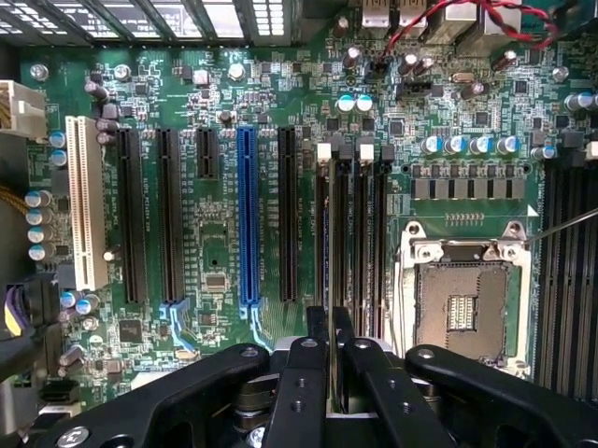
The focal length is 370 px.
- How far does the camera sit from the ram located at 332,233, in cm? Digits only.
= 19.4
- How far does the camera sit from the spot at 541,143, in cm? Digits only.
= 19.4
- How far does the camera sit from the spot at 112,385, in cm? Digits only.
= 20.3
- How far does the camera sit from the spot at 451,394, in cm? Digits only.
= 10.1
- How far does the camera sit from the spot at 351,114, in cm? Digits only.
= 19.2
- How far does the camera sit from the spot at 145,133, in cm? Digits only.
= 19.1
